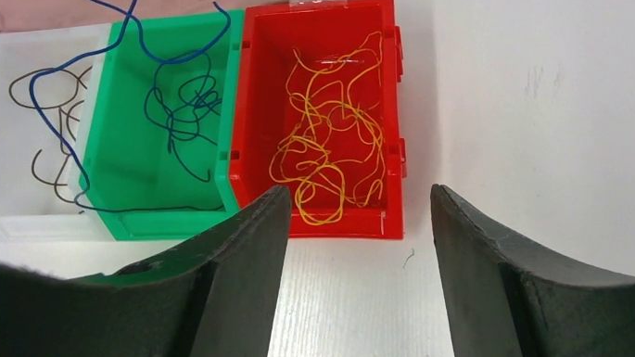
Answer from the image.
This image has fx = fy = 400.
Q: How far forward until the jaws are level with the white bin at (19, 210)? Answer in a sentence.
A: The white bin at (19, 210) lies ahead of the gripper tips, along the gripper axis, by 10.2 cm.
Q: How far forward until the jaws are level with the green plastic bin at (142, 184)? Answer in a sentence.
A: The green plastic bin at (142, 184) lies ahead of the gripper tips, along the gripper axis, by 11.5 cm.
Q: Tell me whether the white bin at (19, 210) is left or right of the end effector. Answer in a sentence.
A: To reach the white bin at (19, 210), the hand has to go left.
